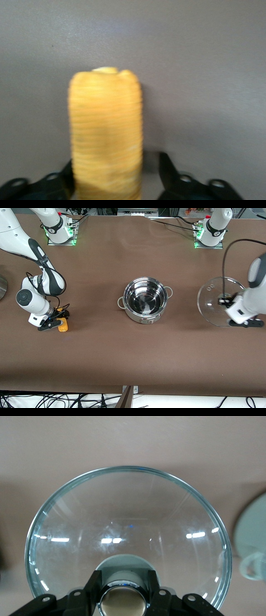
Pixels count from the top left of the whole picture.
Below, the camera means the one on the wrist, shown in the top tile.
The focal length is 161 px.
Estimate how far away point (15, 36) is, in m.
0.139
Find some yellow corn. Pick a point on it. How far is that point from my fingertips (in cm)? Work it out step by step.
Where the fingertips would meet: at (123, 159), depth ≈ 16.4 cm
Yellow corn: at (105, 137), depth ≈ 10.5 cm
Ahead = object depth − fingertip depth = 10.5 − 16.4 = -5.9 cm
Right of the fingertips ≈ -0.8 cm
Down from the fingertips ≈ -3.6 cm
Total distance = √(ahead² + right² + down²) = √((-5.9)² + (-0.8)² + (-3.6)²) = 7.0 cm
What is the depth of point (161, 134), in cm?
14.3
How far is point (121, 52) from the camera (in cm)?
13.7
